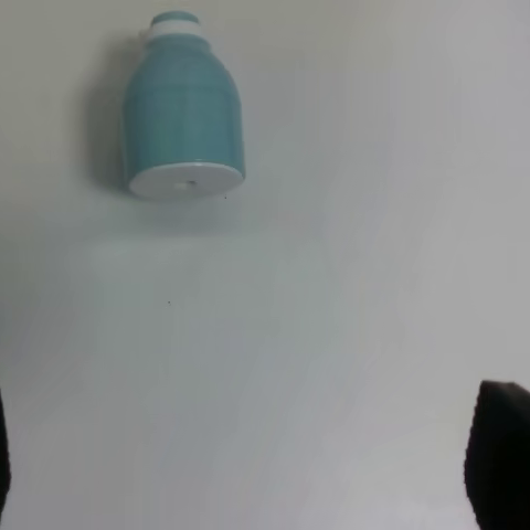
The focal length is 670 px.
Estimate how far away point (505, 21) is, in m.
0.45
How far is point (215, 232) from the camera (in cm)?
40.0
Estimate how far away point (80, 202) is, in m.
0.39
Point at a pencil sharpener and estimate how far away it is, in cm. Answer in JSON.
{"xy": [182, 108], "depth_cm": 31.5}
